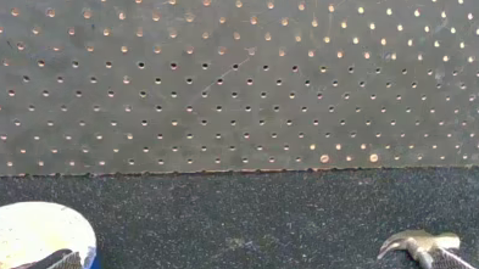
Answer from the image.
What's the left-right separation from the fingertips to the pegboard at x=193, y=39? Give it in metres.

0.056 metres to the left.

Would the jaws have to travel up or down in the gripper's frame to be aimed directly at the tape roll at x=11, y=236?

Down.

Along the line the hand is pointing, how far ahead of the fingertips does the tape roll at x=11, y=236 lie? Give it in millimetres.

117 millimetres.

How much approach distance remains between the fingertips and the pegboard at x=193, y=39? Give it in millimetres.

242 millimetres.

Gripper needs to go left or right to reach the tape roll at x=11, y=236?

Left.

